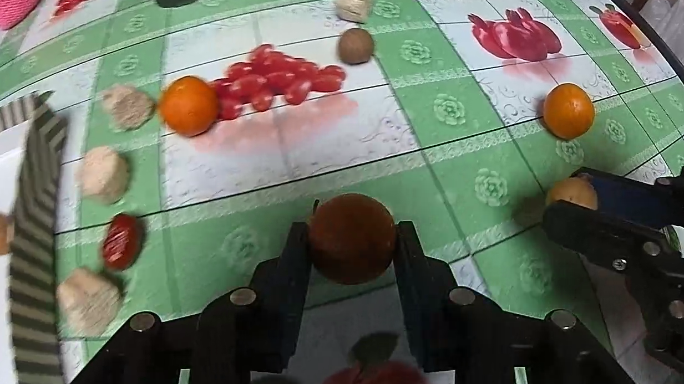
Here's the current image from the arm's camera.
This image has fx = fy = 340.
If the dark reddish-brown round fruit at x=350, y=237 and the red fruit at x=121, y=242 were swept rightward together in the camera's view, which of the red fruit at x=121, y=242 or the dark reddish-brown round fruit at x=350, y=237 would be at the back, liable to be bumped from behind?
Answer:
the red fruit
Which way would you flick the red fruit at x=121, y=242, right or left from the camera's view, to widen its gap to the dark reddish-brown round fruit at x=350, y=237?
Answer:
left
A graduated filter darkens the photo progressively toward its bottom edge. Which of the red fruit at x=121, y=242 or the brown round fruit at x=355, y=45 gets darkened more?
Answer:
the red fruit
Does the brown round fruit at x=355, y=45 miss out on being the more distant of it and the red fruit at x=121, y=242 from the lens?
Answer:
no
